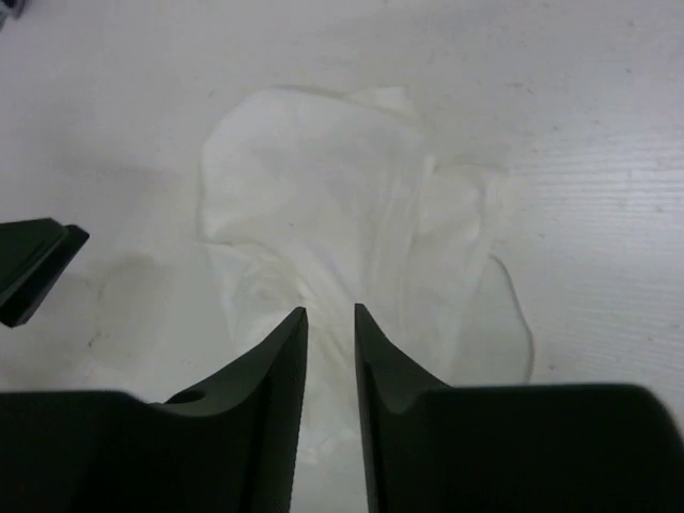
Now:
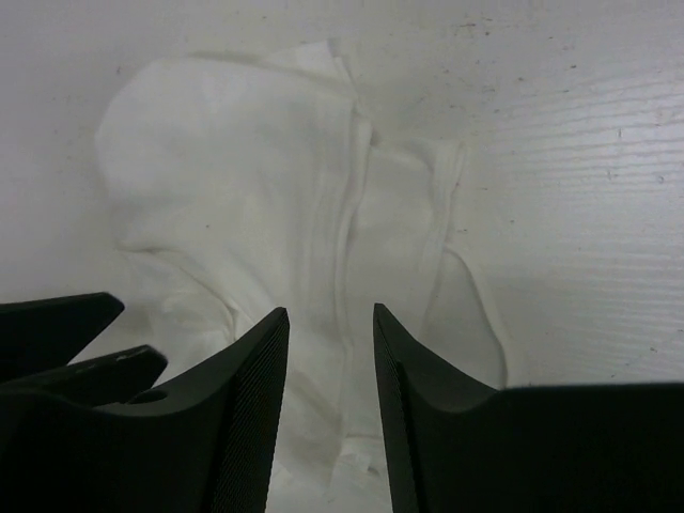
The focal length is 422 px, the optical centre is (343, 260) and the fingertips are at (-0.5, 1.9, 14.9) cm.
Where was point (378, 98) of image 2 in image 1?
[440, 134]
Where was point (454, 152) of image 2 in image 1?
[500, 180]
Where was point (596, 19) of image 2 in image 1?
[615, 89]
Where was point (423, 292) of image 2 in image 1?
[469, 288]
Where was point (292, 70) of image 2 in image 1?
[372, 106]
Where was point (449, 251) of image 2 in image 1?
[492, 257]
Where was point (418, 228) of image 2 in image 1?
[469, 238]
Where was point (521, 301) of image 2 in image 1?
[547, 298]
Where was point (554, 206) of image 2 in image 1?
[576, 226]
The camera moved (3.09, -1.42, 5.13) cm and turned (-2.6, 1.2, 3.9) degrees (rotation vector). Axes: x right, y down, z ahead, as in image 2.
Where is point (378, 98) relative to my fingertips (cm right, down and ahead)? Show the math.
In image 1: (440, 134)
Lens distortion: small
Corrected for the turn = (440, 134) rotated by (2.6, -1.2, -3.9) degrees = (423, 107)
Shift in x = 423 - 378 = 45 px
Pixels from centre = 423 - 343 = 80 px
Depth = (focal length × move right - pixels from centre × move ahead) / shift = (422 × 3.09 - 80 × 5.13) / 45 = (1303.98 - 410.4) / 45 = 893.58 / 45 = 19.9 cm
Right of the camera = (x - centre x) × depth / focal length = (378 - 343) × 19.9 / 422 = 1.7 cm
Down from the camera = (y - centre y) × depth / focal length = (98 - 260) × 19.9 / 422 = -7.6 cm
From the fingertips = (right, down, depth) - fingertips = (1.7, -7.6, 19.9) - (-0.5, 1.9, 14.9) = (2.2, -9.5, 5.0) cm
Would the fingertips close on that exact spot? no
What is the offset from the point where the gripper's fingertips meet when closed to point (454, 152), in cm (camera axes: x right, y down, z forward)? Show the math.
In image 1: (500, 180)
Lens distortion: small
Corrected for the turn = (500, 180) rotated by (2.6, -1.2, -3.9) degrees = (485, 150)
Shift in x = 485 - 454 = 31 px
Pixels from centre = 485 - 343 = 142 px
Depth = (focal length × move right - pixels from centre × move ahead) / shift = (422 × 3.09 - 142 × 5.13) / 31 = (1303.98 - 728.46) / 31 = 575.52 / 31 = 18.6 cm
Right of the camera = (x - centre x) × depth / focal length = (454 - 343) × 18.6 / 422 = 4.9 cm
Down from the camera = (y - centre y) × depth / focal length = (152 - 260) × 18.6 / 422 = -4.8 cm
From the fingertips = (right, down, depth) - fingertips = (4.9, -4.8, 18.6) - (-0.5, 1.9, 14.9) = (5.4, -6.7, 3.7) cm
Would the fingertips close on that exact spot? no
